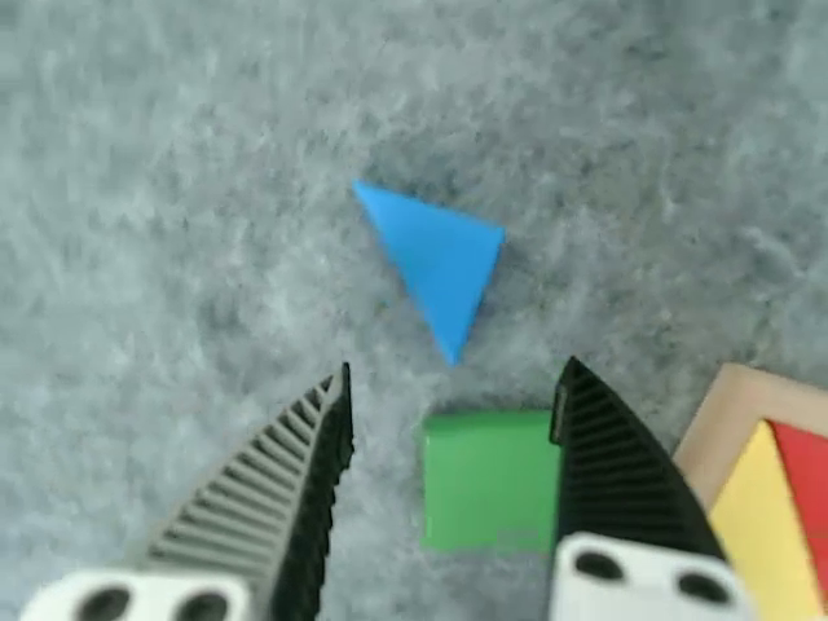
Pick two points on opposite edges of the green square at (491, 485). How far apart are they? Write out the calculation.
True span: about 3.6 cm
Edges: (491, 410), (491, 547)
Span in the image = 547 - 410 = 137 px
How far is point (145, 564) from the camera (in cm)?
7.8
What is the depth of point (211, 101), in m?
0.129
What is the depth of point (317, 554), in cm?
9.7
